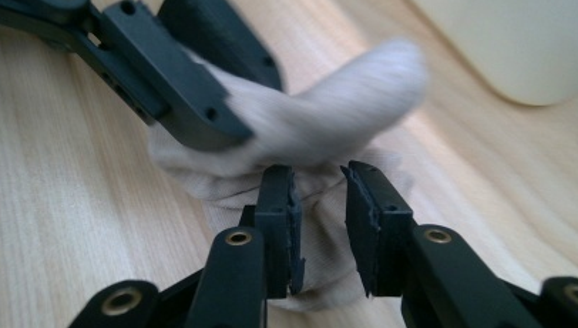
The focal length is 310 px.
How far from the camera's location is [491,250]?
12.1 centimetres

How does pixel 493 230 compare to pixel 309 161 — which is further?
pixel 493 230

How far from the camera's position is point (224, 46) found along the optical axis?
81 mm

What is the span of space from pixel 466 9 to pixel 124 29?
154mm

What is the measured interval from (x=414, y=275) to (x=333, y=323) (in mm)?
54

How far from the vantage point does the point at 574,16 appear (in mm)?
110

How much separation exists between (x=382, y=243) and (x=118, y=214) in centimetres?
10.2

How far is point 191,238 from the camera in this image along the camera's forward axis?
0.388 ft

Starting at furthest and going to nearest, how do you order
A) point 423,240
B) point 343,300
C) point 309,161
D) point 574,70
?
point 574,70 → point 343,300 → point 309,161 → point 423,240

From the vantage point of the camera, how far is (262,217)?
0.212 ft

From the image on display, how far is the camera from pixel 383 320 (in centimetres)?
10.8

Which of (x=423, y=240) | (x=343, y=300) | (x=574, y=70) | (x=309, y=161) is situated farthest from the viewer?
(x=574, y=70)

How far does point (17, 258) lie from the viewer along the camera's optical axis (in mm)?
113

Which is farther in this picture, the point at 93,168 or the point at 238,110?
the point at 93,168

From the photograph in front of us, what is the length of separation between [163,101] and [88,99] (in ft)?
0.319

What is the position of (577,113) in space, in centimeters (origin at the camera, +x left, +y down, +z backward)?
(-14.6, -2.6, -15.4)

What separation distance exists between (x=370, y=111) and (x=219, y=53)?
0.142 ft

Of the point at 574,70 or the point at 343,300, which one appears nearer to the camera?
the point at 343,300

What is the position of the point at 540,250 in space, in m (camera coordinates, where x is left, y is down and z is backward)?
(-0.101, 0.035, -0.122)

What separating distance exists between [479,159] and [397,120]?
75 millimetres

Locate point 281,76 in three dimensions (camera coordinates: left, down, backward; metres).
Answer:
(0.002, -0.024, -0.087)

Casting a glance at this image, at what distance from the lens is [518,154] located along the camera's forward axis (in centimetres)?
14.1

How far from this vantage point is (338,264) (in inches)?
3.79
